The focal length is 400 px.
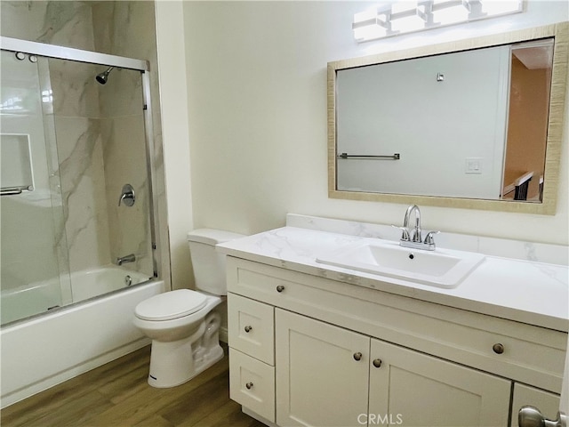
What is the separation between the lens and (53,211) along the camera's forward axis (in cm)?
287

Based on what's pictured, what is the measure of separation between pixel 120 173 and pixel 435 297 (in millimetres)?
2523

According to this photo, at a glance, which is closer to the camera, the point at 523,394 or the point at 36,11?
the point at 523,394

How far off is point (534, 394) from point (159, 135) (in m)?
2.36

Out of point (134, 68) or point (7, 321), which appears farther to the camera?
point (134, 68)

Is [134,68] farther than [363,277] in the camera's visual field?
Yes

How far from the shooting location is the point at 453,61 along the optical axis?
1.63 metres

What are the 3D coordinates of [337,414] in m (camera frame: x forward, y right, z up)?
(1.55, 0.21, -0.78)

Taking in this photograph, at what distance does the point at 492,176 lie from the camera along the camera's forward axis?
5.24 feet

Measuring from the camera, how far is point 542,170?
4.86 ft

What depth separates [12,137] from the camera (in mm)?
2646

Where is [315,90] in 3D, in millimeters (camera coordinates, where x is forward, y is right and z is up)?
(2055, 159, 637)

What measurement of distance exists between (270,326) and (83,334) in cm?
129

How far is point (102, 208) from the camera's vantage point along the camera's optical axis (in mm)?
3123

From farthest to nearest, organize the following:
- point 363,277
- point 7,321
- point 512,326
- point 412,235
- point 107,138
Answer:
point 107,138 → point 7,321 → point 412,235 → point 363,277 → point 512,326

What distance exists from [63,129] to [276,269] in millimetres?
2207

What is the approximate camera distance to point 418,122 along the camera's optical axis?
1.76 meters

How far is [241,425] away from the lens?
191cm

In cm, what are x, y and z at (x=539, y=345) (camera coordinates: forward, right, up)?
(109, 70, -36)

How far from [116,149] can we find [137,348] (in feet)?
4.76

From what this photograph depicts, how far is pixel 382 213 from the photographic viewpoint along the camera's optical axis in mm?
1909

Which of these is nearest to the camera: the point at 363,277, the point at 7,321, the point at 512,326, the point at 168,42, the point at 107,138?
the point at 512,326

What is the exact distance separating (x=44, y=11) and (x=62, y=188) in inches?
49.8
